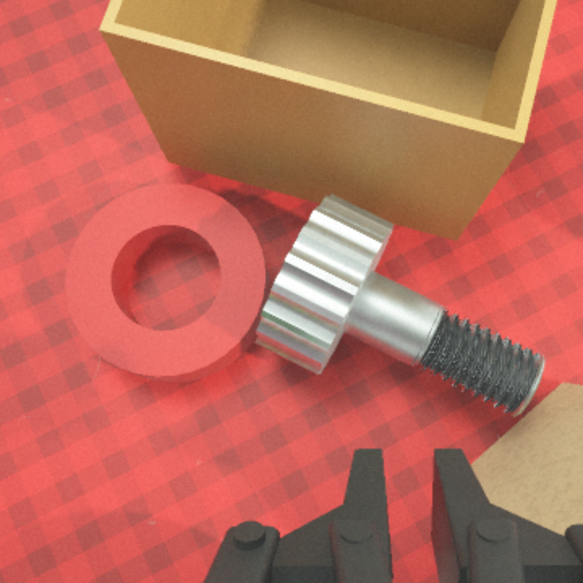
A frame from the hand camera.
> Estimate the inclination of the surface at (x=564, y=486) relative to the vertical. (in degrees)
12 deg
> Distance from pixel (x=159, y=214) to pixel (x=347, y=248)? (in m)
0.064 meters
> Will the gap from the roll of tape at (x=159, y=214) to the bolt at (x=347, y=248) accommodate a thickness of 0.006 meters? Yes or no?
No
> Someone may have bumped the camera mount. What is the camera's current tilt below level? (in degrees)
77 deg
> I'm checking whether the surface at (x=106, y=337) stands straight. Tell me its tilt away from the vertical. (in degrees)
90 deg
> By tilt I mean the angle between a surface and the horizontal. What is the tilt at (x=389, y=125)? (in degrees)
90 deg
